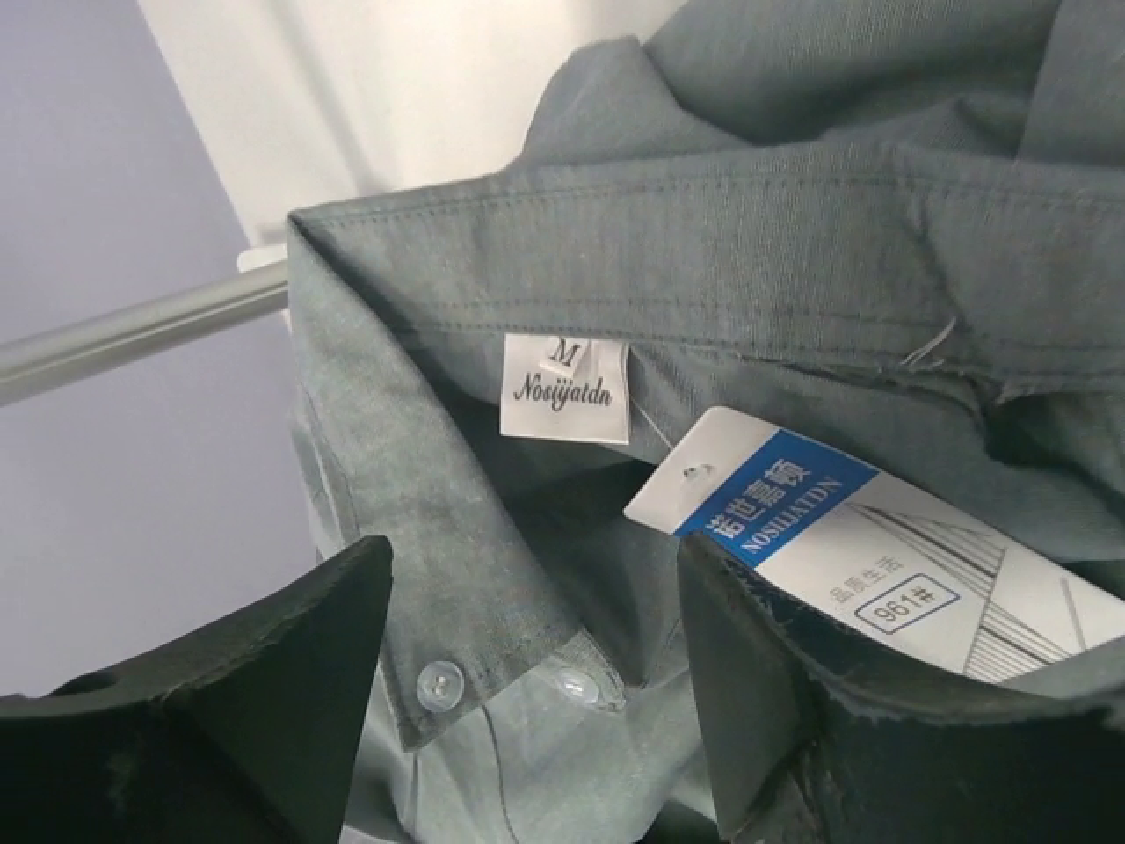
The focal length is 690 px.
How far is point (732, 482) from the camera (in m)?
0.141
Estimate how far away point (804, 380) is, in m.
0.122
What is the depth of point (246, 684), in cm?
7.9
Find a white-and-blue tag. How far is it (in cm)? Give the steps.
Pixel: (827, 545)
Endpoints: (672, 452), (1078, 655)
Span in pixels = √((1078 - 672)² + (655 - 452)²) = 454 px
Actual span ≈ 9.2 cm
Distance = focal length · actual span / span in pixels = 690 · 9.2 / 454 = 14.0 cm
